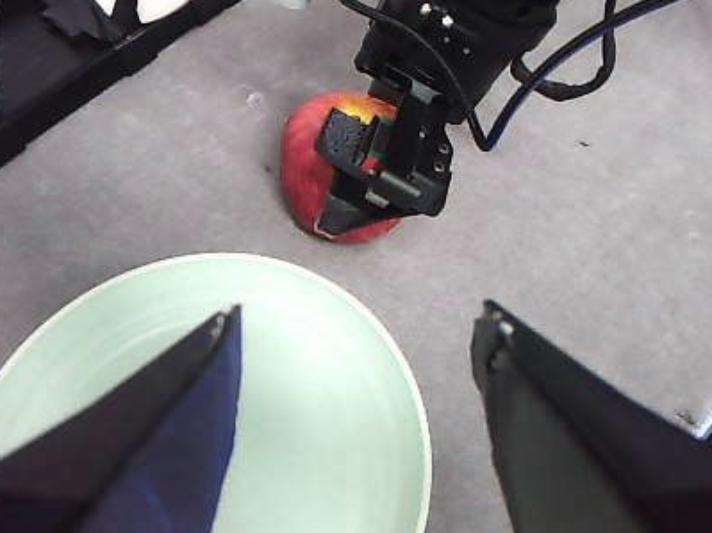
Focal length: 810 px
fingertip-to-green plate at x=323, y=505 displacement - 1.5 centimetres to the left, 18.7 centimetres down, 16.1 centimetres forward
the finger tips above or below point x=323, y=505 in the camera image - above
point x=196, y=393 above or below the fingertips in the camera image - below
